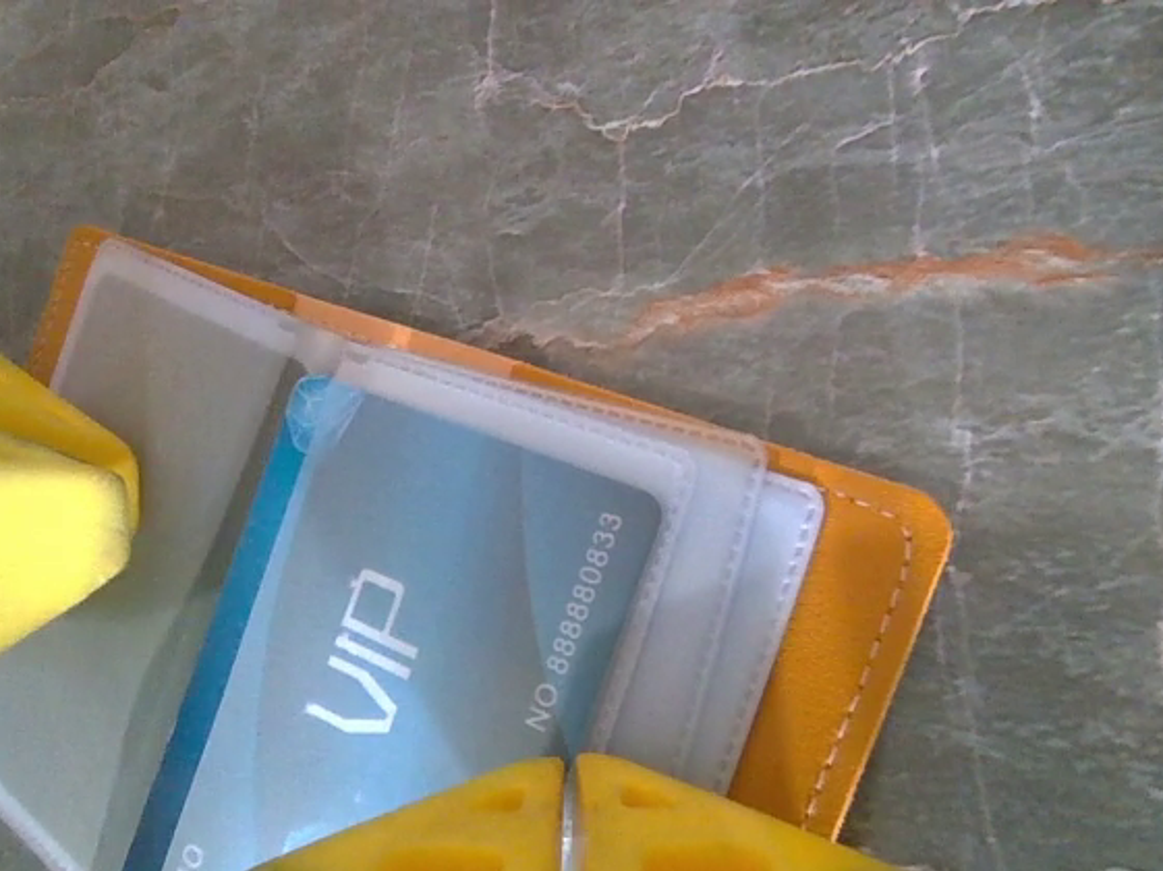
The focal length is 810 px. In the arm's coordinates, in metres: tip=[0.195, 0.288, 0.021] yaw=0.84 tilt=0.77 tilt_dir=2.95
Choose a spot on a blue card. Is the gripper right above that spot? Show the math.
Blue card: at (432, 585)
Where the gripper would land: (605, 785)
Error right in the picture ~ -0.016 m
Error up in the picture ~ 0.024 m
Picture right, in the arm's axes = (cos(yaw), sin(yaw)) = (cos(0.84), sin(0.84)) = (0.667, 0.745)
Picture up, in the arm's axes = (-sin(yaw), cos(yaw)) = (-0.745, 0.667)
Move = error right * picture right + error up * picture up = -0.016 * (0.667, 0.745) + 0.024 * (-0.745, 0.667) = (-0.029, 0.004) m
Target = tip + move = (0.195, 0.288) + (-0.029, 0.004) = (0.166, 0.292) m
Distance to move = sqrt((-0.029)**2 + 0.004**2) = 0.029 m
Lined up (within 0.02 m)? 0.029 >= 0.02, so no
